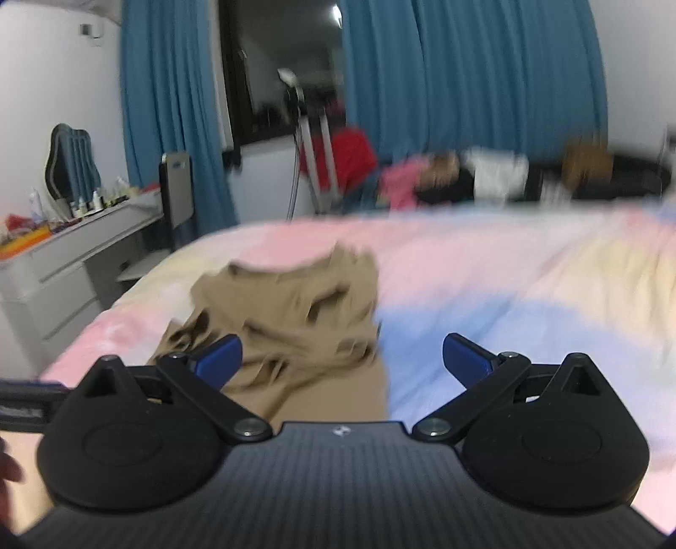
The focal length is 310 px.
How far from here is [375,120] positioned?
147.9cm

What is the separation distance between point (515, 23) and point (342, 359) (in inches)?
78.72

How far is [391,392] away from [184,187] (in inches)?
58.59

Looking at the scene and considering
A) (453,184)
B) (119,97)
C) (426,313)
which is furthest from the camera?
(119,97)

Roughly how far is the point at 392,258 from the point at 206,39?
1.81 metres

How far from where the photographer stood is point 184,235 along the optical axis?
5.170 feet

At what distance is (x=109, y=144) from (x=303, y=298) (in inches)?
77.79

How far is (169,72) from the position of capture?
139.5 centimetres

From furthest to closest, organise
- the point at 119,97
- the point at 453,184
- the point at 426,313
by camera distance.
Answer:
the point at 119,97, the point at 453,184, the point at 426,313

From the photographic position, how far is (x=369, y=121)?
4.861 ft

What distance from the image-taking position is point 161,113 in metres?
1.53

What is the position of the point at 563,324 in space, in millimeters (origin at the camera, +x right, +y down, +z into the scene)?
(242, 64, 285)

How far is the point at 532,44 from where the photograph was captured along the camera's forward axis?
1.22 metres

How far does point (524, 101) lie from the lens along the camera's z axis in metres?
1.33

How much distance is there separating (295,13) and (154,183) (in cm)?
140.1

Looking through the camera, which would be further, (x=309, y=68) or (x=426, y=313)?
(x=309, y=68)

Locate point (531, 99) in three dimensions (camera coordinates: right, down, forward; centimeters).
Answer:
(102.4, -92.0, 132.6)

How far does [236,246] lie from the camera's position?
22.88 inches

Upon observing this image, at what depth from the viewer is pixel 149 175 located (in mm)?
1699

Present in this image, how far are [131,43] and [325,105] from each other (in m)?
1.48

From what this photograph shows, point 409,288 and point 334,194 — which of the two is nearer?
point 409,288

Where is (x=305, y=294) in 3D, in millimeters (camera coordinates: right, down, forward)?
(-48, 33, 382)

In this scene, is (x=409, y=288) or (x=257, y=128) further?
(x=257, y=128)
